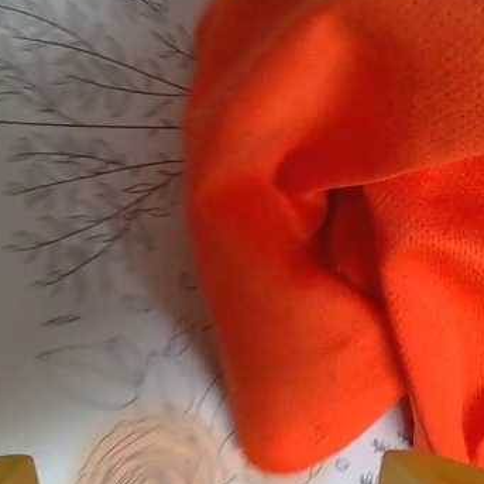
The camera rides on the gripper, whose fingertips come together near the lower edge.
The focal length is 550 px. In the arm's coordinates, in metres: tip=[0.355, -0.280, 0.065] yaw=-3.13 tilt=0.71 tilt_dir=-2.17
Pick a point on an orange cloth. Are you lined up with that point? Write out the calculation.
Orange cloth: pixel (414, 130)
Where the gripper would land if it went straight down: (125, 436)
Offset right in the image ≈ 0.038 m
Offset up in the image ≈ 0.063 m
Image right, in the arm's axes = (cos(yaw), sin(yaw)) = (cos(-3.13), sin(-3.13)) = (-1.000, -0.012)
Image up, in the arm's axes = (-sin(yaw), cos(yaw)) = (0.012, -1.000)
Move = offset right * image right + offset up * image up = 0.038 * (-1.000, -0.012) + 0.063 * (0.012, -1.000) = (-0.037, -0.063) m
Target = tip + move = (0.355, -0.280) + (-0.037, -0.063) = (0.318, -0.343) m
Distance to move = sqrt((-0.037)^2 + (-0.063)^2) = 0.073 m
Lined up (within 0.02 m)? 0.073 >= 0.02, so no
